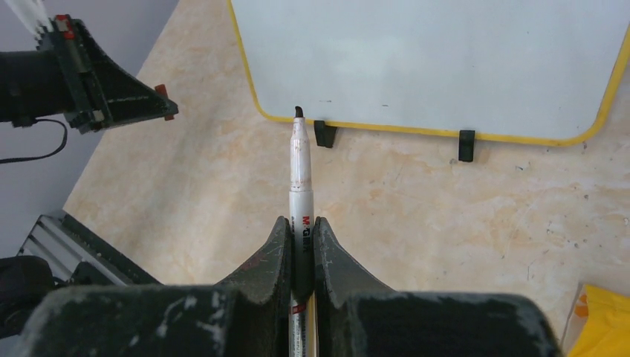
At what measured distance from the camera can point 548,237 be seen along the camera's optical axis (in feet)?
0.89

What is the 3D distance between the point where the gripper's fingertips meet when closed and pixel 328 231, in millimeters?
26

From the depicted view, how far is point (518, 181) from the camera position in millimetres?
294

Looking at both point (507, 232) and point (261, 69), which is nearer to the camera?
point (507, 232)

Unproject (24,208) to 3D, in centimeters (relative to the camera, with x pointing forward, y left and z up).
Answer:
(61.2, 56.1, -5.4)

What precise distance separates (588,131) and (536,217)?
8.0 centimetres

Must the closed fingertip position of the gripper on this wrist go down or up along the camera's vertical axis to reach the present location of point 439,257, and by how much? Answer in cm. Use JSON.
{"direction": "down", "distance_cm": 5.2}

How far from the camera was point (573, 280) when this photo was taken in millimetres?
253

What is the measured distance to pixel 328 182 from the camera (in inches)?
14.99

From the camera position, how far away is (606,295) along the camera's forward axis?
23.3 centimetres

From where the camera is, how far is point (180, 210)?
1.554 feet

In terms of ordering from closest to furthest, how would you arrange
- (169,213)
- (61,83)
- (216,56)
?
1. (61,83)
2. (169,213)
3. (216,56)

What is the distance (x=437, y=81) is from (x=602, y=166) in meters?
0.16

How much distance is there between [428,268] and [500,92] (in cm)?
16.8

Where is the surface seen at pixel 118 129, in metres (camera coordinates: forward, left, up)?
(0.628, 0.388, 0.100)

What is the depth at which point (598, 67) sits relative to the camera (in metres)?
0.23

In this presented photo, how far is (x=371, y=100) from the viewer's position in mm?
331

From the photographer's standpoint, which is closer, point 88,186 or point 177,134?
point 177,134

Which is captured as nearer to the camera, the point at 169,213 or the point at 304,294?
the point at 304,294

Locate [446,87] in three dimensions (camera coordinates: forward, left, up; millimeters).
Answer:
(287, -118, 84)

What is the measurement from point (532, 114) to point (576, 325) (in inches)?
6.61

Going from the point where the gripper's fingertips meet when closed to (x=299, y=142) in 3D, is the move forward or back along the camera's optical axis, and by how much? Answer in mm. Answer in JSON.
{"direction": "back", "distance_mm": 19}

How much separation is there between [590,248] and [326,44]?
0.959 feet

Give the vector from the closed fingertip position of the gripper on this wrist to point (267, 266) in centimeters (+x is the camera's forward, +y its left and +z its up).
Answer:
(-6.0, 0.9, -0.3)

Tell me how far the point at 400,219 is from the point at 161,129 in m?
0.45

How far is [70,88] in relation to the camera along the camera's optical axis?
0.28 metres

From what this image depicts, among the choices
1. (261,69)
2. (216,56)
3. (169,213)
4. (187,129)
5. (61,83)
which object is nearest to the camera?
(61,83)
